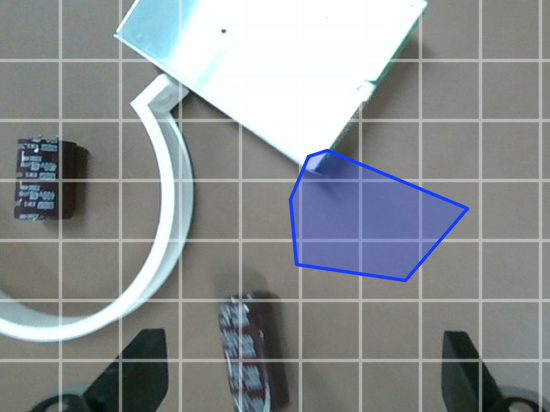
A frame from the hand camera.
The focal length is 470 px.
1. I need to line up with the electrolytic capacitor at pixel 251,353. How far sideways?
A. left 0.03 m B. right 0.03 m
A
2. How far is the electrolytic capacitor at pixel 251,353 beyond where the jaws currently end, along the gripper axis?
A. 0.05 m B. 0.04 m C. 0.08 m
C
